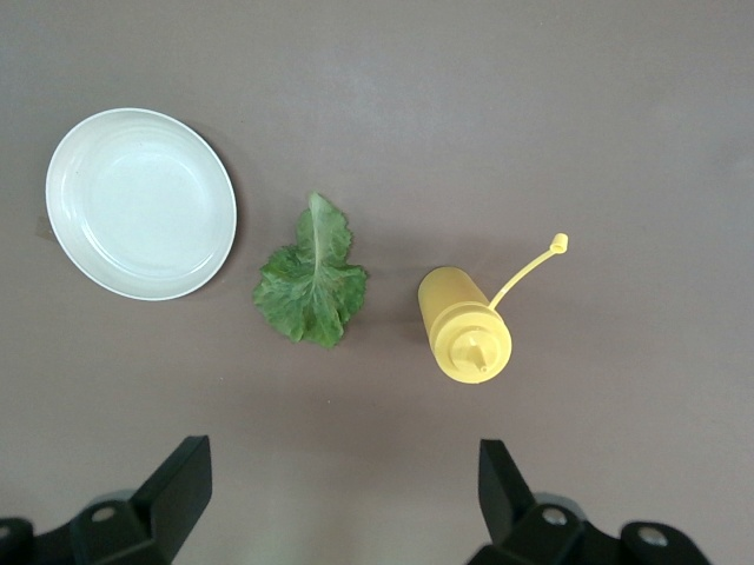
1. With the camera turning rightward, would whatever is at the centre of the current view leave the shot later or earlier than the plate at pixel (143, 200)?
Later
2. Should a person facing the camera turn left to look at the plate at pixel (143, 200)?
No
